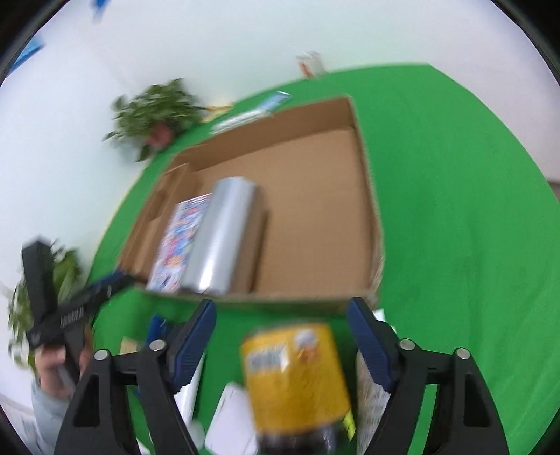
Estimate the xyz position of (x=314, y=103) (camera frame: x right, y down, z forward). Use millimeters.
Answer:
(69, -274, 353)

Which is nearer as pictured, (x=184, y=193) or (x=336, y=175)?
(x=336, y=175)

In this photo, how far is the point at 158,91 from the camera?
28.22 inches

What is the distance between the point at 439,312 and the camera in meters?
0.182

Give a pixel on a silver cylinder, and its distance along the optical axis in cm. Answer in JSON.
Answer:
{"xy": [221, 238], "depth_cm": 26.2}

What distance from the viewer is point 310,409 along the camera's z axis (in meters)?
0.137

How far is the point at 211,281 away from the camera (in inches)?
9.27

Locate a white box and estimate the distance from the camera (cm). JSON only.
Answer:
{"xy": [231, 417], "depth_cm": 20.5}

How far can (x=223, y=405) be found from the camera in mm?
216

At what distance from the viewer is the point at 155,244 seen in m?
0.385

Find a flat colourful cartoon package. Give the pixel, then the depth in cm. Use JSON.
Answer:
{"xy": [179, 242], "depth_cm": 35.7}

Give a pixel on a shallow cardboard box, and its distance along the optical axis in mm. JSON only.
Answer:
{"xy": [364, 196], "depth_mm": 293}

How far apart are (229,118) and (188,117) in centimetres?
27.2

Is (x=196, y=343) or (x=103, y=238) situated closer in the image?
(x=196, y=343)

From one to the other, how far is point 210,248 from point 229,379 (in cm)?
17.4

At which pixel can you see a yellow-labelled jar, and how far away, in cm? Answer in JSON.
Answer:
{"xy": [298, 378], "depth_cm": 15.2}

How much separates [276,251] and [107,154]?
1.065m

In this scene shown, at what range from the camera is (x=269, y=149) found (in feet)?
1.469

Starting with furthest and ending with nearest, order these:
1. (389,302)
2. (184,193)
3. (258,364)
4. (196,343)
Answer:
(184,193) → (389,302) → (258,364) → (196,343)

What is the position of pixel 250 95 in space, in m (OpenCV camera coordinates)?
(-0.121, -0.642, 0.773)

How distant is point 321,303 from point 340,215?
0.141 m

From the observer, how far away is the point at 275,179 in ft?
1.270
